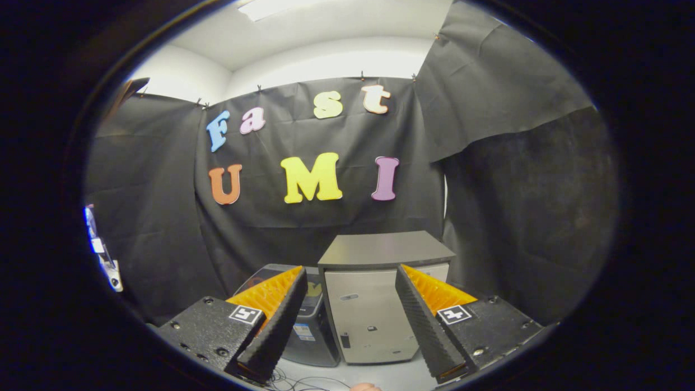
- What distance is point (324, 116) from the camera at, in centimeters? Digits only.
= 107.1
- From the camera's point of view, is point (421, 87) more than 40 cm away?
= Yes
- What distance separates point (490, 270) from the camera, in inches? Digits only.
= 21.8
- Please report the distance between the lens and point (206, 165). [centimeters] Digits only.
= 108.9
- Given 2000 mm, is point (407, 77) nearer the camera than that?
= Yes
